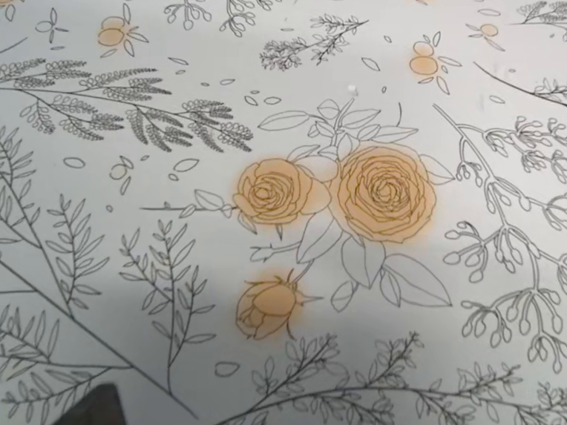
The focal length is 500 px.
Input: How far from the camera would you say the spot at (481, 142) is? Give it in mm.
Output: ~194 millimeters.
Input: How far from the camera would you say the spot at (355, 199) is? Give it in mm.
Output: ~186 millimeters.
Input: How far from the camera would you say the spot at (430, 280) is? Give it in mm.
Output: ~170 millimeters.
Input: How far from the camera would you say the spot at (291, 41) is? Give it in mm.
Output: ~223 millimeters.
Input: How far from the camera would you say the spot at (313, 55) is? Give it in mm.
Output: ~219 millimeters.
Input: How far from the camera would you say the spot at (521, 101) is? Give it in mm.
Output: ~202 millimeters.
